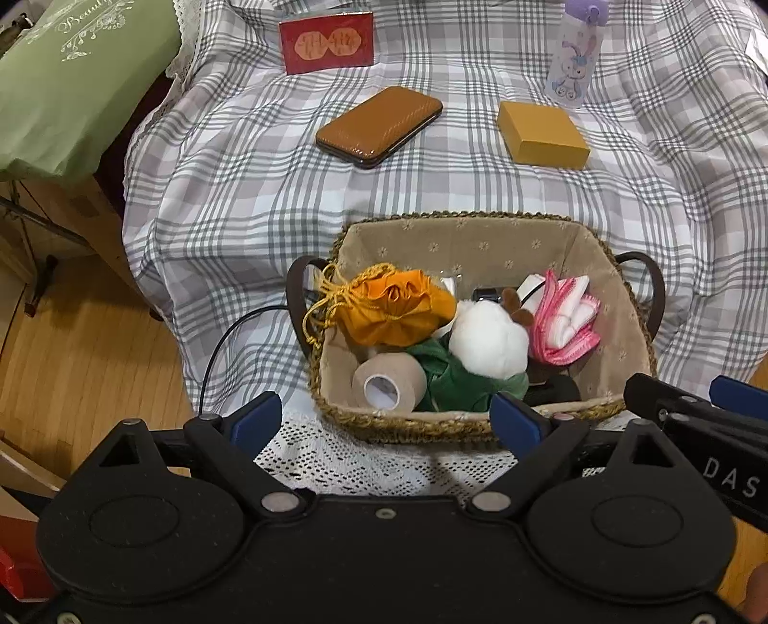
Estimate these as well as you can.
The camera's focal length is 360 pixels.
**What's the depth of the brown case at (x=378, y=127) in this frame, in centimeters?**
roughly 33.9 centimeters

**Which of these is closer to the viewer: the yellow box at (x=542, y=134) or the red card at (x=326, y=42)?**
the yellow box

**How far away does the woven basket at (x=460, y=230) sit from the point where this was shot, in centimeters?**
roughly 30.1 centimeters

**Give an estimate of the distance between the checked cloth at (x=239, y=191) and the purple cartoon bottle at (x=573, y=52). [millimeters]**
roughly 455 millimeters

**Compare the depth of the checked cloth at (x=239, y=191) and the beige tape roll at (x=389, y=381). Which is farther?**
the checked cloth

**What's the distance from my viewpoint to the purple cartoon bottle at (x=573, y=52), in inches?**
roughly 13.1 inches

